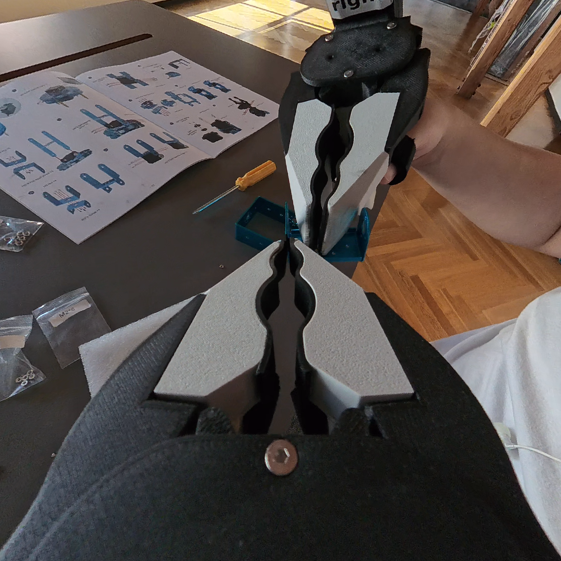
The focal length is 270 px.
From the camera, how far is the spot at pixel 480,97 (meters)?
3.656 meters

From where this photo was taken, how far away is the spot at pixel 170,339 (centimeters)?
8.1 centimeters

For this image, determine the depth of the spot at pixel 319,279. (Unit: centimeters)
10.2 centimeters

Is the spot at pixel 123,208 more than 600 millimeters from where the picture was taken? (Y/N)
N

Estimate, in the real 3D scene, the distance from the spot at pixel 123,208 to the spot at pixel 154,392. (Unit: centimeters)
30.8 centimeters

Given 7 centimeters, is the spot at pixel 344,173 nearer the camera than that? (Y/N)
N

